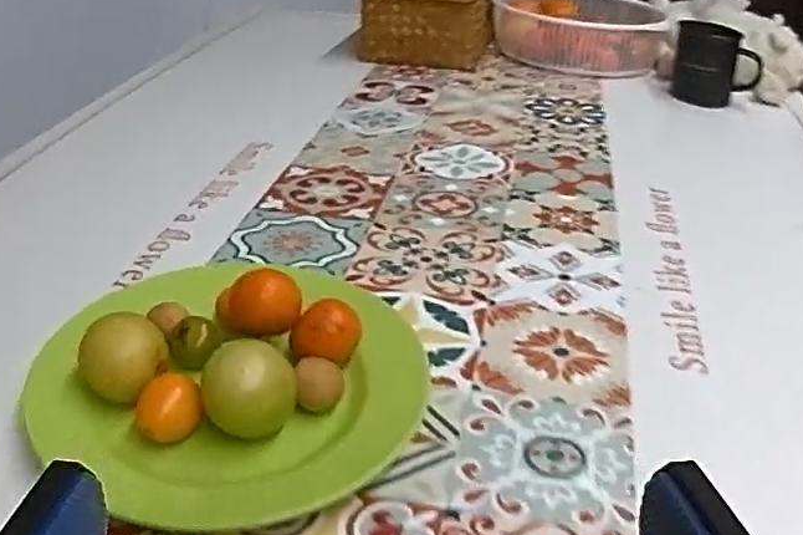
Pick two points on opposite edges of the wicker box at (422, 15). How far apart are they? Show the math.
Physical size ≈ 16.9 cm
Edge pixels: (360, 11), (489, 21)
Size in pixels = √((489 − 360)² + (21 − 11)²) = 129 px
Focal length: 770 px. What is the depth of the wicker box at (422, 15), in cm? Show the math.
Distance = focal length × physical size / size in pixels = 770 × 16.9 / 129 = 100.9 cm
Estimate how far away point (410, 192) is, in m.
0.649
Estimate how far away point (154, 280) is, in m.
0.482
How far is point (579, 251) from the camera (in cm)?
56.5
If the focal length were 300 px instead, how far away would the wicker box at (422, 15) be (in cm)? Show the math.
Distance = focal length × physical size / size in pixels = 300 × 16.9 / 129 = 39.3 cm
